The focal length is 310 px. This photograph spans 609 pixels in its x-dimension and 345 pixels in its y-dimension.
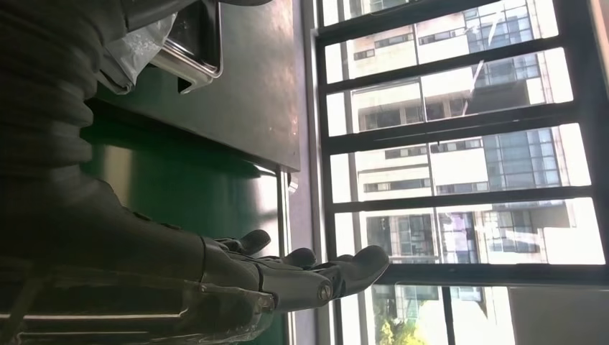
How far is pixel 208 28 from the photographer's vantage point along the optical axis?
0.968 feet

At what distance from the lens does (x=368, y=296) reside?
2137 millimetres

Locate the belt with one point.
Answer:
(179, 180)

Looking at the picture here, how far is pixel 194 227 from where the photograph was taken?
41.2 cm
